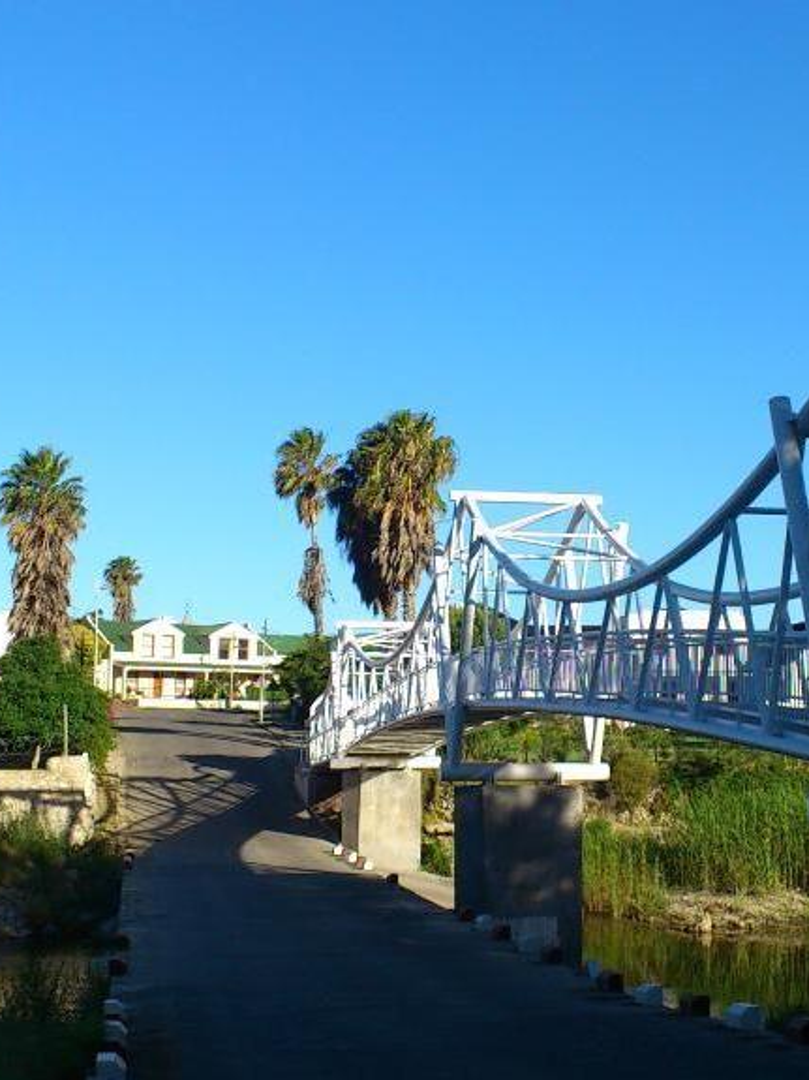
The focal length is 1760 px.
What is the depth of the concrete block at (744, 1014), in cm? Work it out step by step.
Opposite edges: (723, 1012), (765, 1018)
Actual size ≈ 39.2 cm
Size in the image = √((765 − 723)² + (1018 − 1012)²) = 42 px
Distance = focal length × actual size / size in the image = 1760 × 39.2 / 42 = 1642.7 cm
